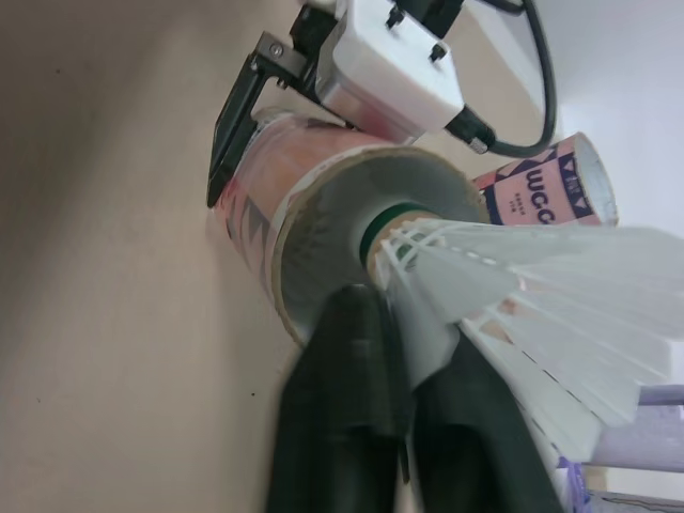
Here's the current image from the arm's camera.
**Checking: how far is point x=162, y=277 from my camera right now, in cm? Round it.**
20 cm.

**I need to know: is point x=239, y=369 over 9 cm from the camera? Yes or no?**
Yes.

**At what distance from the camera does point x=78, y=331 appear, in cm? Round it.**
17 cm.

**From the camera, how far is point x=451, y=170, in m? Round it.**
0.13 m.

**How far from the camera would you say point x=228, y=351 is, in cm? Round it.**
21 cm.

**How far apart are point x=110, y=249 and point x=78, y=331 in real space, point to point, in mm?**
37 mm.

